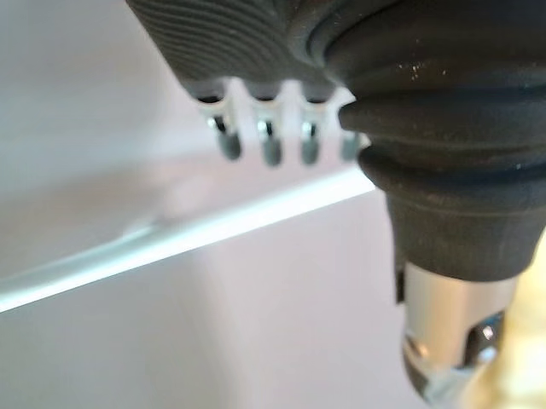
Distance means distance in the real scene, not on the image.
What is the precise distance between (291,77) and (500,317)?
0.285ft

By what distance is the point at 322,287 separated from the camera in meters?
0.446

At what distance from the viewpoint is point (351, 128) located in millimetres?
62

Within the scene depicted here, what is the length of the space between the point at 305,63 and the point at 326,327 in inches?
18.39

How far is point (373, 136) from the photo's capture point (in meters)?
0.060

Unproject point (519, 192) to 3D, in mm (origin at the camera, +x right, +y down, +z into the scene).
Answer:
(41, -4, 45)

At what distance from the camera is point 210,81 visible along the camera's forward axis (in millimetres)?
80

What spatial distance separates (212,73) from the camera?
0.076 m

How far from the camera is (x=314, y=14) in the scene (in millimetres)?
64

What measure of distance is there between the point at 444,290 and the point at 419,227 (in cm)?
1.7

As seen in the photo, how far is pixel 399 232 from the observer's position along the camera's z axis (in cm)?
6.5

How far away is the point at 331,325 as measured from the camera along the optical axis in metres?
0.461

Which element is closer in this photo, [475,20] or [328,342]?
[475,20]

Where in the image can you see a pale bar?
(213, 233)

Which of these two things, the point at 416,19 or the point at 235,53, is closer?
the point at 416,19

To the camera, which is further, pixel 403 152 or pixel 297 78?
pixel 297 78

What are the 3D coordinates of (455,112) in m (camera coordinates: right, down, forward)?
(0.034, -0.020, 0.050)

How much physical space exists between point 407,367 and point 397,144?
0.332 ft
